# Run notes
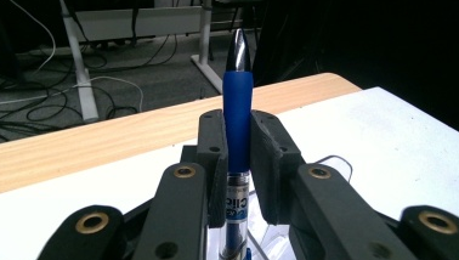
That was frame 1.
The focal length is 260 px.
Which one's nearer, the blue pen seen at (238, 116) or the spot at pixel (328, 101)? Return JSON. {"answer": "blue pen seen at (238, 116)"}
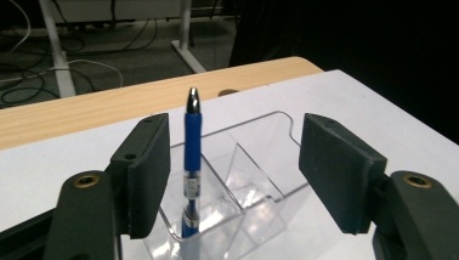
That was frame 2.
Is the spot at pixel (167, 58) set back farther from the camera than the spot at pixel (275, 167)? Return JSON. {"answer": true}
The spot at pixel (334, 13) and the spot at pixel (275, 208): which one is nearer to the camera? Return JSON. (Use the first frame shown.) {"answer": "spot at pixel (275, 208)"}
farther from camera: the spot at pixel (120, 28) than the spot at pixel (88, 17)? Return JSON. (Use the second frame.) {"answer": true}
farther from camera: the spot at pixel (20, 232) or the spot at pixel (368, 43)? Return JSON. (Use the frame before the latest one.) {"answer": "spot at pixel (368, 43)"}
